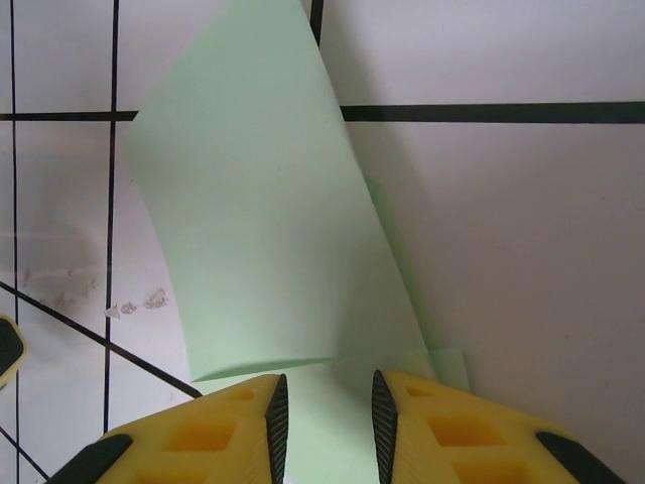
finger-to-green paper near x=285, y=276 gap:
3.9 centimeters
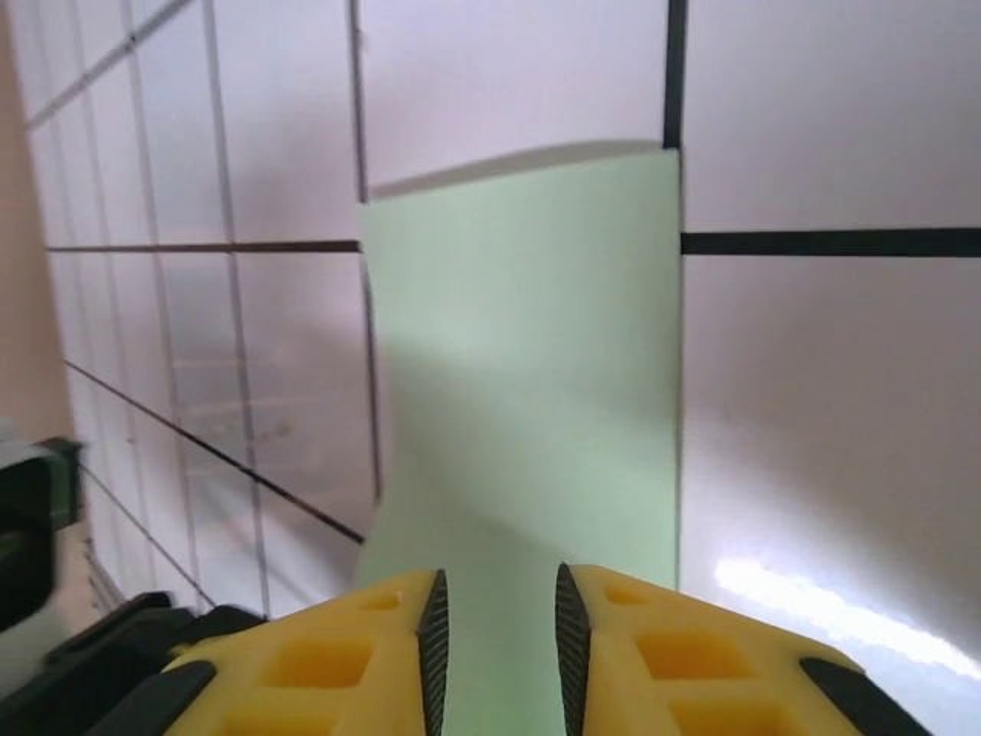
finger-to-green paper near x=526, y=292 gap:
7.1 centimeters
